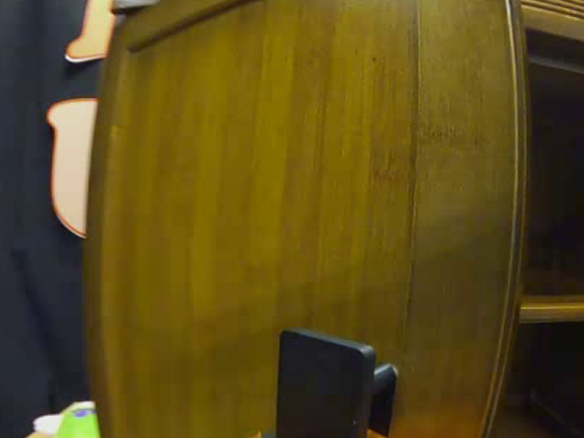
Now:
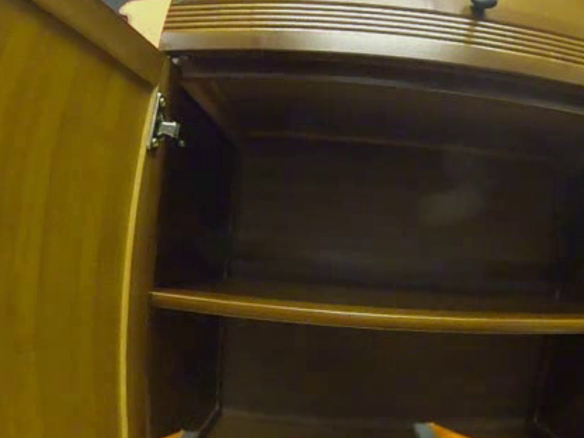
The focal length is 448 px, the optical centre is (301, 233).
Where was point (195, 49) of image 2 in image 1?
[151, 5]
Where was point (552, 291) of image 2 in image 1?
[551, 262]
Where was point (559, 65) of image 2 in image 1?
[573, 21]
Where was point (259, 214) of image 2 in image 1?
hidden
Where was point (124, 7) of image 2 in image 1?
out of view
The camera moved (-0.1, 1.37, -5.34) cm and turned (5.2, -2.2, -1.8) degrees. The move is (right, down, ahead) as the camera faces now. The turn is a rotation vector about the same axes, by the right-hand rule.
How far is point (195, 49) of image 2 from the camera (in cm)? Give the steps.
In image 1: (151, 5)
Lens distortion: too large to triangulate
Depth ~ 36.1 cm
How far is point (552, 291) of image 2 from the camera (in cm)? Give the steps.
In image 1: (551, 262)
Lens distortion: too large to triangulate
Depth ~ 70.0 cm
